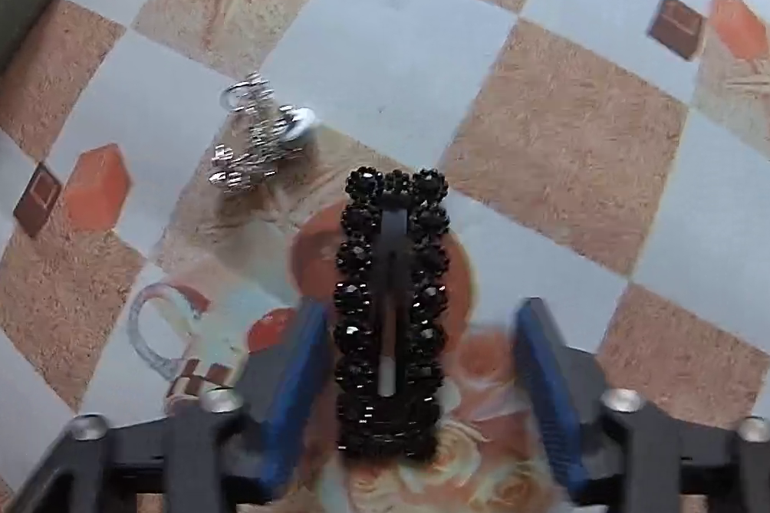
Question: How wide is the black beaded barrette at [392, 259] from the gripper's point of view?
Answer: About 26 mm.

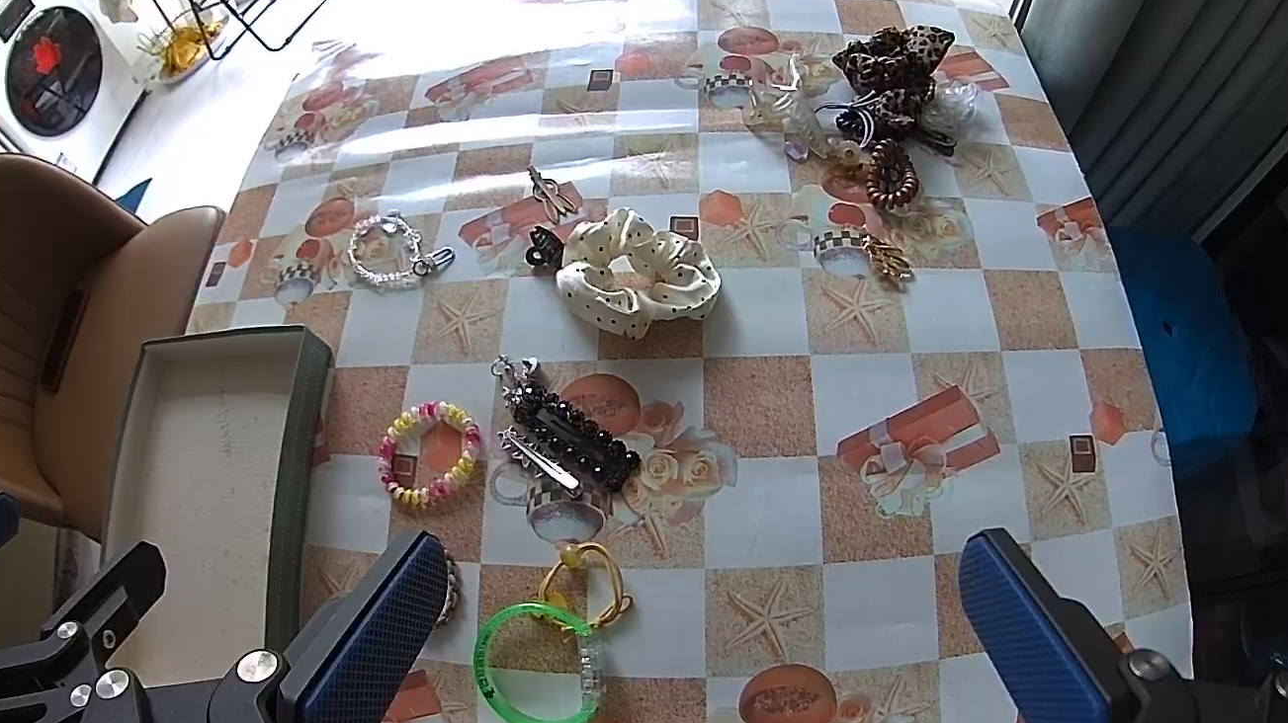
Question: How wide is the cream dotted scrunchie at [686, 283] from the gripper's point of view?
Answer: About 95 mm.

